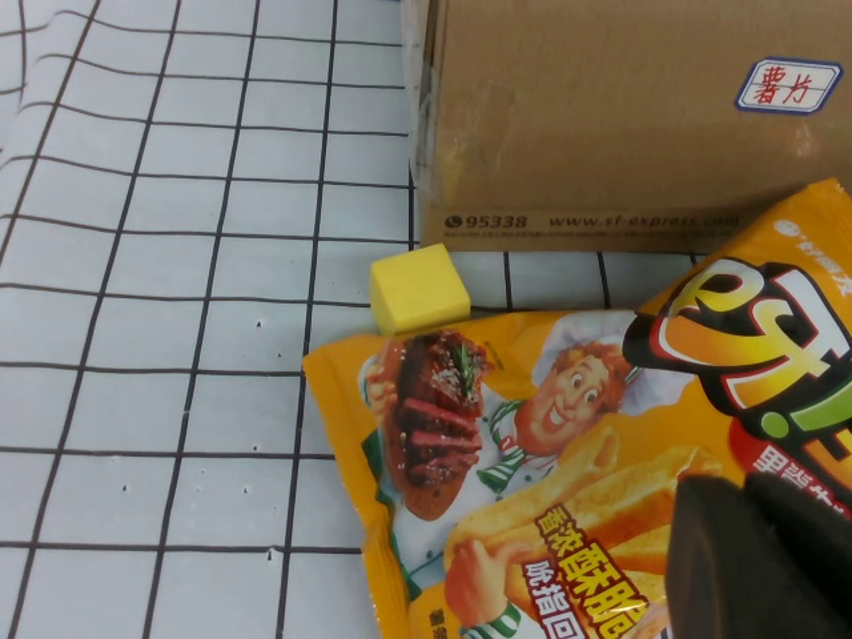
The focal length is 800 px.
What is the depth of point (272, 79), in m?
0.49
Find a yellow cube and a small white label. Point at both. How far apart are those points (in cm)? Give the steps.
Yellow cube: at (418, 292), depth ≈ 35.5 cm
Small white label: at (782, 85), depth ≈ 32.5 cm
Gap across the image ≈ 16.7 cm
Depth gap = 35.5 − 32.5 = 3.0 cm
Straight-line distance = √(gap across the image² + depth gap²) = √(16.7² + 3.0²) = 17.0 cm
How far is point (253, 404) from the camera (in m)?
0.36
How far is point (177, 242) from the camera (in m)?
0.41
